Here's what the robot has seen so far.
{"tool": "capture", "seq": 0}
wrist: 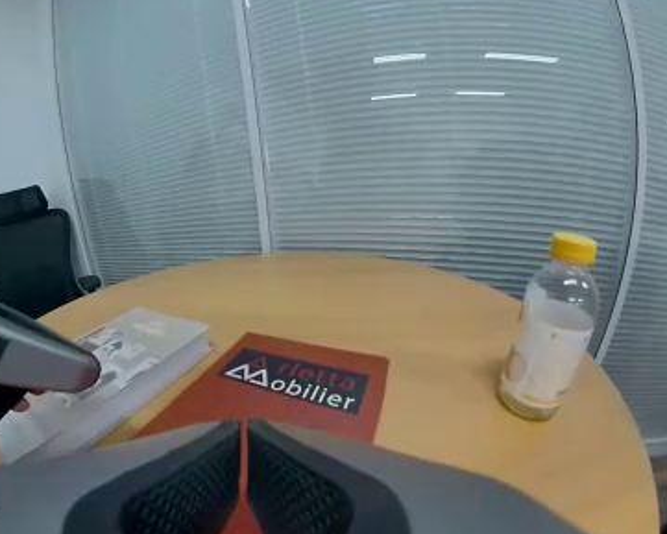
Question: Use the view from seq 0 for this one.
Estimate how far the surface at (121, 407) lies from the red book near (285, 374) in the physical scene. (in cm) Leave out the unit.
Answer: 16.9

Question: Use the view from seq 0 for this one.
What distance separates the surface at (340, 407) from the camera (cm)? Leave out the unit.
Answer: 21.6

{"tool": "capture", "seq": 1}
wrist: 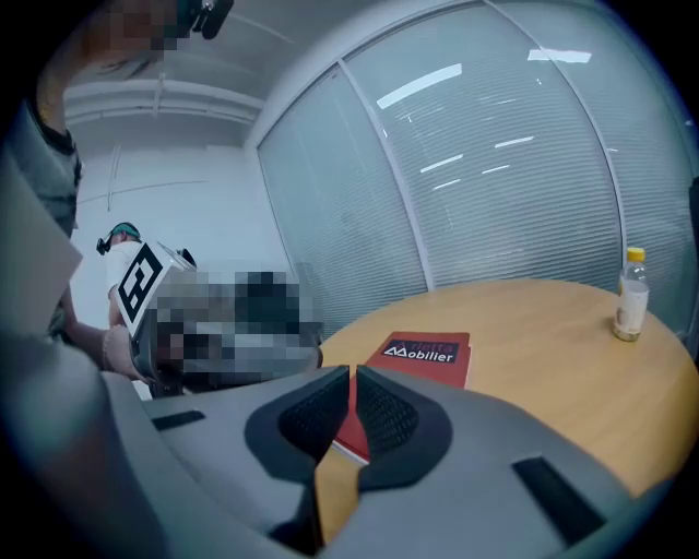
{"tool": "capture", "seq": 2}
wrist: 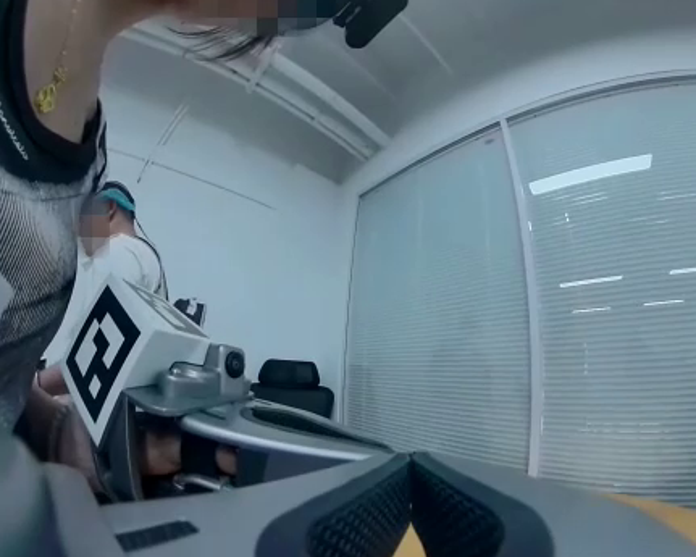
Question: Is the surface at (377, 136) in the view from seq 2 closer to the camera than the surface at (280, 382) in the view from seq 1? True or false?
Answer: false

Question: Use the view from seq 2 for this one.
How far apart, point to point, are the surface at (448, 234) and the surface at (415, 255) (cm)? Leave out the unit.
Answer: 20.3

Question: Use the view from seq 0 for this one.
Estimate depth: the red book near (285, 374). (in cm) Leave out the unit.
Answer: 25.2

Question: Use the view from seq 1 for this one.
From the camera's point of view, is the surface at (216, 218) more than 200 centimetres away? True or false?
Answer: false

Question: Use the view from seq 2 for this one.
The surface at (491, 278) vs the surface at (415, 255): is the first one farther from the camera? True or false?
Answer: false

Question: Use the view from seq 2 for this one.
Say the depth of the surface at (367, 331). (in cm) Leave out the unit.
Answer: 135.7

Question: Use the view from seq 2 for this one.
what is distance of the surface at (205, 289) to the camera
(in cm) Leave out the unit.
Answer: 129.1

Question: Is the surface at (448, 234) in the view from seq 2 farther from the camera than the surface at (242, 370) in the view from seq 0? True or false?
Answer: true

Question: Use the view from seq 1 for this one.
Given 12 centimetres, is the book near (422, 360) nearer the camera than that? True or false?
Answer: false

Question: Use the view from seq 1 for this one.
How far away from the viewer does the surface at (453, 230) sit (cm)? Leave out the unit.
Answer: 69.6

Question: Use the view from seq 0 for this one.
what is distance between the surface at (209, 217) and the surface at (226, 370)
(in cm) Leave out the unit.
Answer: 78.5

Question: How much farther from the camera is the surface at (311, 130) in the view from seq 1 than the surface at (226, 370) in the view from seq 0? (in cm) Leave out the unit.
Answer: 64.5

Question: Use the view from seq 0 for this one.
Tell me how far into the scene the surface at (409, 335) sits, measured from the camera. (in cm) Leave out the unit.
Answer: 39.3

